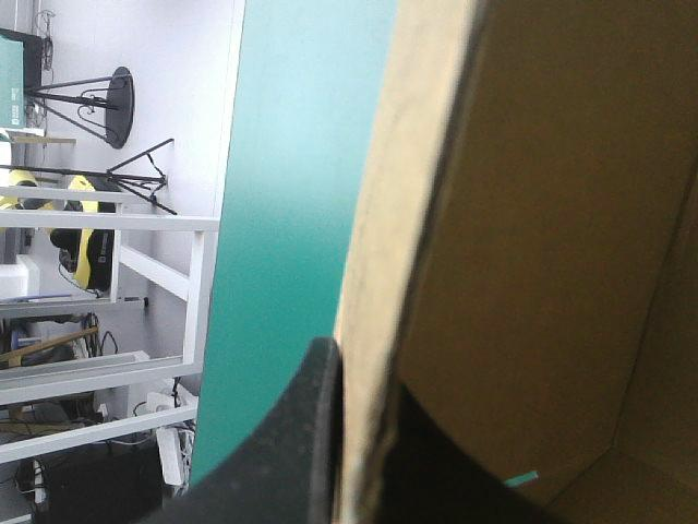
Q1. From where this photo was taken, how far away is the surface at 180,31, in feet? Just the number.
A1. 8.4

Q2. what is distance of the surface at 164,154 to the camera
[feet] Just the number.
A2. 8.8

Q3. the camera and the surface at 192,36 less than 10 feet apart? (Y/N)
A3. Y

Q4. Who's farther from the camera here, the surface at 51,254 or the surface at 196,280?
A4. surface at 51,254

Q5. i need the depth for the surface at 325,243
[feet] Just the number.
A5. 1.4

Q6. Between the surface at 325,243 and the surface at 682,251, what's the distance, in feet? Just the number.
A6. 0.8

